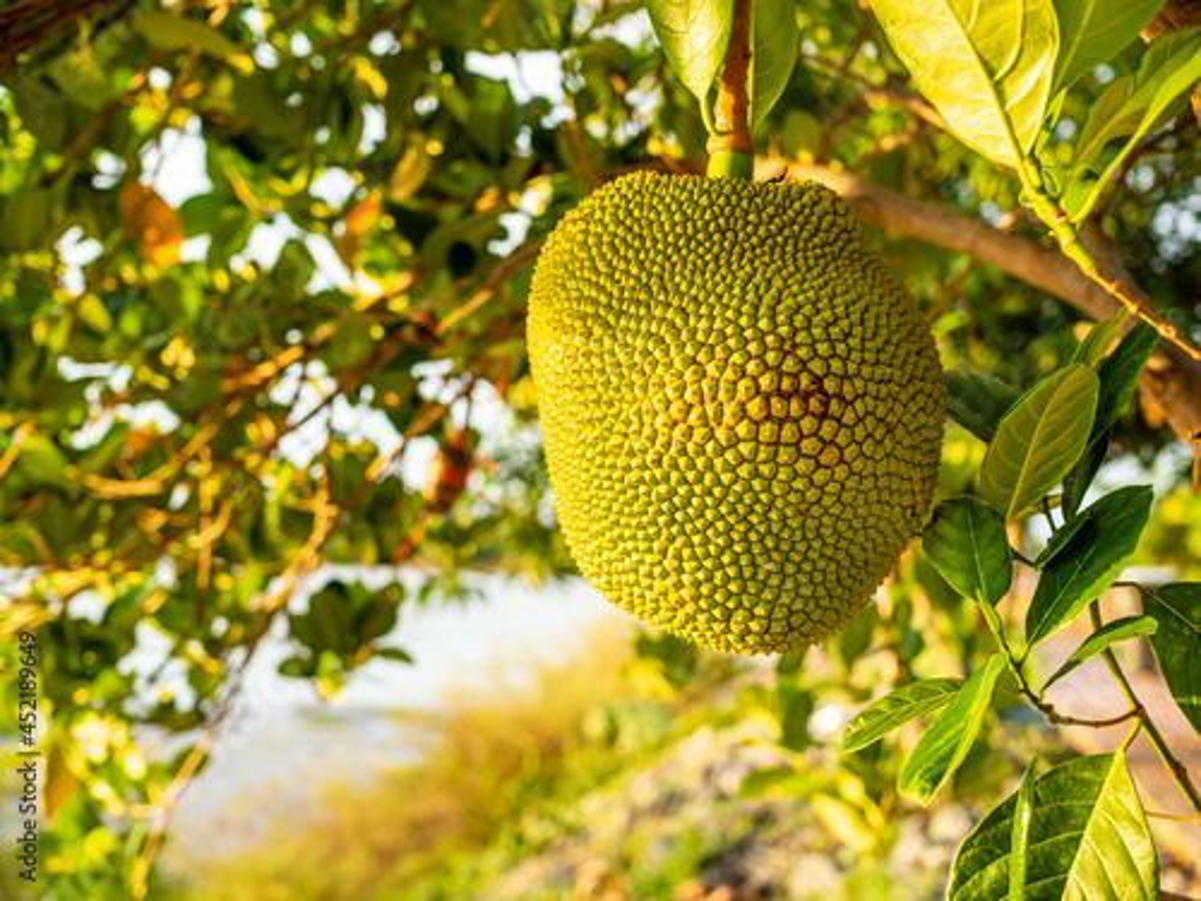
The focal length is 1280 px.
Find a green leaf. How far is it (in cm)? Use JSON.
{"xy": [1089, 561], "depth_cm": 76.9}
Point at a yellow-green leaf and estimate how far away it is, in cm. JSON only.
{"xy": [1041, 440], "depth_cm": 79.7}
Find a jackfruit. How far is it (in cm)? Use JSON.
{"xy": [731, 404], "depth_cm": 83.1}
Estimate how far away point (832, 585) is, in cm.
85.9
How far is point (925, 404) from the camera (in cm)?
86.3
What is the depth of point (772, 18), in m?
0.842
